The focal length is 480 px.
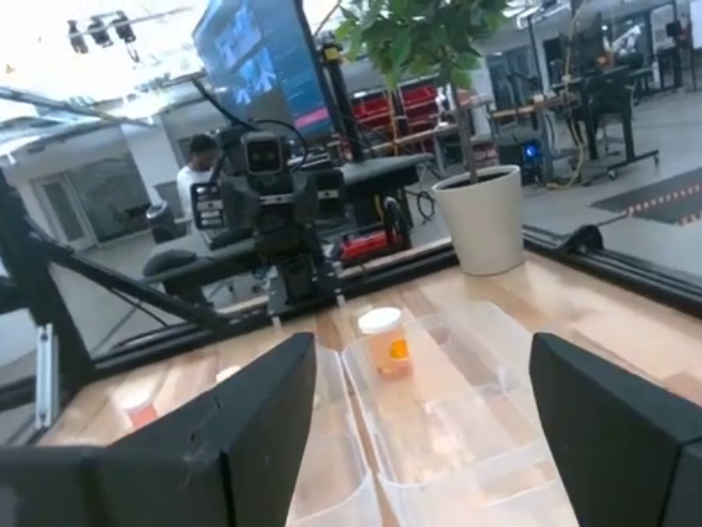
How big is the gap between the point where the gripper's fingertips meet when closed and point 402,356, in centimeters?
40.1

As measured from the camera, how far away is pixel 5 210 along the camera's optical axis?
0.693 m

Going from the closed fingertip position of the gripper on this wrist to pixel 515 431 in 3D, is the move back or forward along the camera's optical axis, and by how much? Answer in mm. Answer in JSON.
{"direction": "forward", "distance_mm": 239}

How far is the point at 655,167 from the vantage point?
3.836 metres

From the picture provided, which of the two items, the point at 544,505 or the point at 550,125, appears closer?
the point at 544,505

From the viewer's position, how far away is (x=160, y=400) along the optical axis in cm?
63.1

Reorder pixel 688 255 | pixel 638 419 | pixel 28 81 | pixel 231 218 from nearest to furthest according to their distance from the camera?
pixel 638 419 < pixel 231 218 < pixel 688 255 < pixel 28 81

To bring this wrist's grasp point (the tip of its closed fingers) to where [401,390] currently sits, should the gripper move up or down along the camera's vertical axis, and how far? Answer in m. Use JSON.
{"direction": "down", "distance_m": 0.100}

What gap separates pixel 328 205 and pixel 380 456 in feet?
1.091

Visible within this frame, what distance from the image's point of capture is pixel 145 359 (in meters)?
0.773

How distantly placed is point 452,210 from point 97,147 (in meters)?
4.062

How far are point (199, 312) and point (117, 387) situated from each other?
16.2 centimetres

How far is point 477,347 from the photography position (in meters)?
0.472

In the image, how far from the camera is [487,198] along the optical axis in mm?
669

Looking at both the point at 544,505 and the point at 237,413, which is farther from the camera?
the point at 544,505

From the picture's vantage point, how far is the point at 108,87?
12.909 feet

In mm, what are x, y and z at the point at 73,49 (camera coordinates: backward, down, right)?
(-3808, -1693, -2188)

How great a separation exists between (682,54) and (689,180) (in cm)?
219.6

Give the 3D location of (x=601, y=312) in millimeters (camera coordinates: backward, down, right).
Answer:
(-477, 51, 260)

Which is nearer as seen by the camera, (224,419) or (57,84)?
(224,419)

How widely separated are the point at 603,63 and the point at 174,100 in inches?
154.29

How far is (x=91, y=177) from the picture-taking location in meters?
3.998

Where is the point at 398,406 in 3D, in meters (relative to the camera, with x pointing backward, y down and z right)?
(-0.419, 0.127, 0.043)

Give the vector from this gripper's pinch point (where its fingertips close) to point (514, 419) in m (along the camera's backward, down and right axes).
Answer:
(-0.252, 0.102, 0.112)

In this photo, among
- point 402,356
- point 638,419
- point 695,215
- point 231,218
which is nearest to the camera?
point 638,419

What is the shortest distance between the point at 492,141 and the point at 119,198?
324.0 cm

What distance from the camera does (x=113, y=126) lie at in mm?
3975
